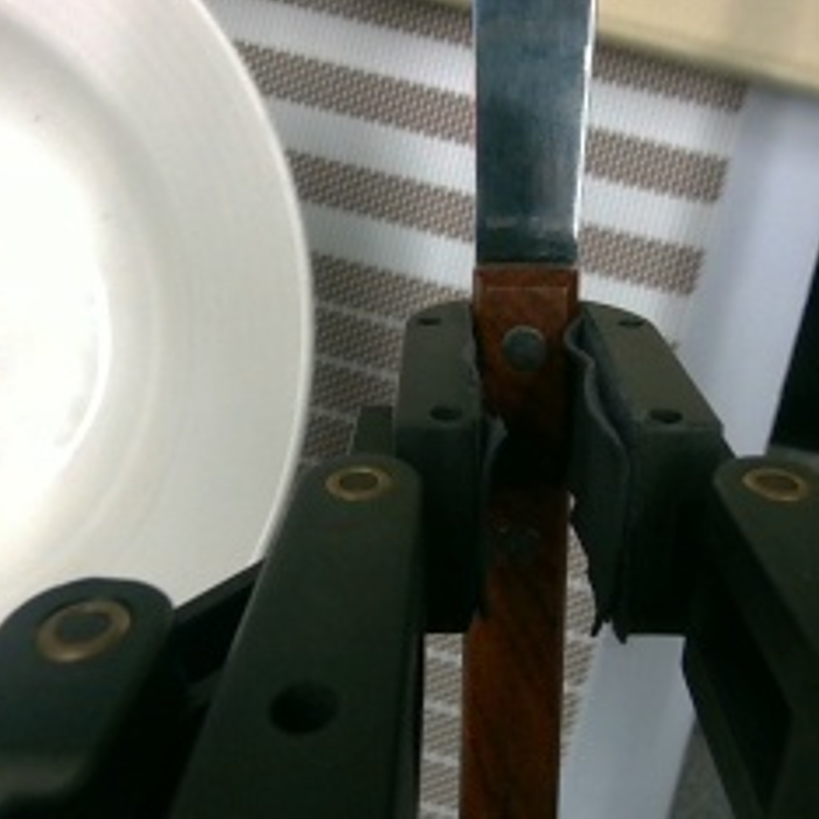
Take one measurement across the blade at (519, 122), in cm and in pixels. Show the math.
Real size ≈ 1.3 cm
Opposite edges: (477, 122), (582, 122)
Size in pixels = 582 − 477 = 105 px
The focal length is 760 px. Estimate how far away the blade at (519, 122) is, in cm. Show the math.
Distance = focal length × real size / size in pixels = 760 × 1.3 / 105 = 9.4 cm
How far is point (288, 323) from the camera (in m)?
0.154
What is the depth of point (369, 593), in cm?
6.0
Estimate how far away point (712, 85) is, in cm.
17.8
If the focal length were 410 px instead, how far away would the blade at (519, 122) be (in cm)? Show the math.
Distance = focal length × real size / size in pixels = 410 × 1.3 / 105 = 5.1 cm
